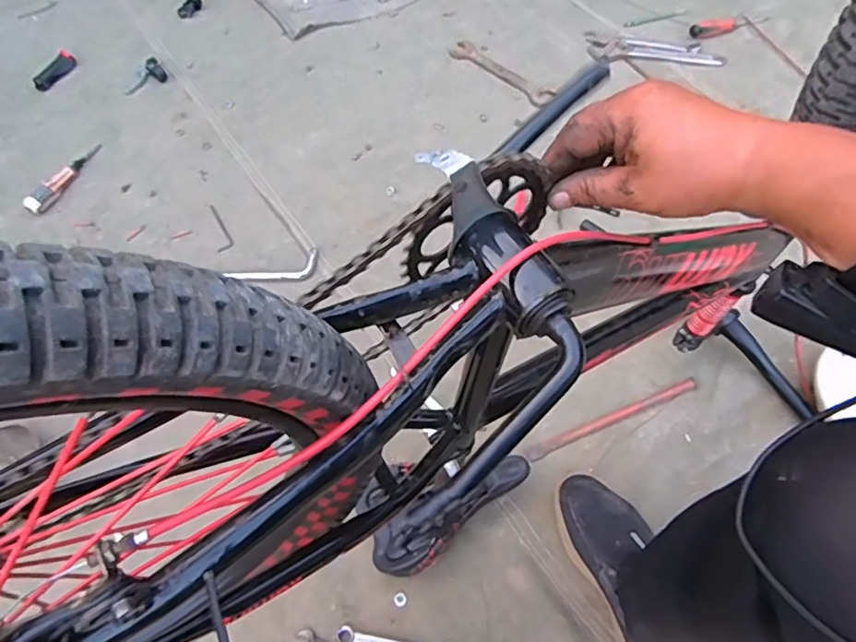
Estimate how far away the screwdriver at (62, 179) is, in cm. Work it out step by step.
Edges: (28, 211), (101, 145)
Real size parallel to the image plane ≈ 18.1 cm
Size in the image = √((101 - 28)² + (211 - 145)²) = 98 px
Focal length ≈ 580 px
Depth = focal length × real size / size in the image = 580 × 18.1 / 98 = 107.1 cm
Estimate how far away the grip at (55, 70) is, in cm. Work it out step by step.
Edges: (72, 54), (37, 90)
Real size parallel to the image plane ≈ 10.5 cm
Size in the image = √((72 - 37)² + (90 - 54)²) = 50 px
Depth = focal length × real size / size in the image = 580 × 10.5 / 50 = 121.8 cm
